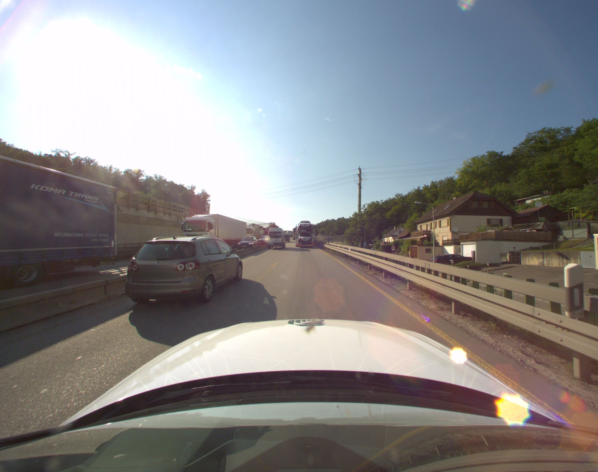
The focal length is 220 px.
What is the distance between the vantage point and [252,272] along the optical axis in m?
9.70

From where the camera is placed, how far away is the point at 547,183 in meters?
52.7

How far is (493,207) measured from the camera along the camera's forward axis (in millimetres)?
34565

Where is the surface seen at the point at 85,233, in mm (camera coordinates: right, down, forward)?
(-8887, -44, 9140)

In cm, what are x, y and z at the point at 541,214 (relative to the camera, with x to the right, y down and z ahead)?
(3331, -282, 3126)

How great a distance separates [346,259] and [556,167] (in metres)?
69.1

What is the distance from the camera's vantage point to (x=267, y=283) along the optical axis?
724cm

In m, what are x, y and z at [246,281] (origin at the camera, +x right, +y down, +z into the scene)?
(-1.94, 1.58, 7.64)

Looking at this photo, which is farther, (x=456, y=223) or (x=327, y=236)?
(x=456, y=223)

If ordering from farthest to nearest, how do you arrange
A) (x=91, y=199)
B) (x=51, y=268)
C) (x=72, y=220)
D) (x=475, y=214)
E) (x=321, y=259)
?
1. (x=475, y=214)
2. (x=321, y=259)
3. (x=91, y=199)
4. (x=72, y=220)
5. (x=51, y=268)

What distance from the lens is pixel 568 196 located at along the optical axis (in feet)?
108

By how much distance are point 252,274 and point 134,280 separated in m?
5.35

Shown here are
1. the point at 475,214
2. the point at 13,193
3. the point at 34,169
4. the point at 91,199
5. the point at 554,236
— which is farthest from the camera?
the point at 475,214

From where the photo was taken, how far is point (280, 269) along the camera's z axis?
10.5 metres

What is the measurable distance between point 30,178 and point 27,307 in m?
5.99

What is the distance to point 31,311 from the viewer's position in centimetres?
409

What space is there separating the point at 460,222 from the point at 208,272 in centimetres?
3984

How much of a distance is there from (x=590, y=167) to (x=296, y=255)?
69253 millimetres

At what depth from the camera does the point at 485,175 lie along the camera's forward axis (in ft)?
249

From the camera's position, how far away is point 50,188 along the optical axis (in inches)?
310

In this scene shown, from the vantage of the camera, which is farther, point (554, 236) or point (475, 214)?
point (475, 214)

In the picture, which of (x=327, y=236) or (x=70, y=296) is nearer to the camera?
(x=70, y=296)

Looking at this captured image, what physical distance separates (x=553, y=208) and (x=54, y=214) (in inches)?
1954
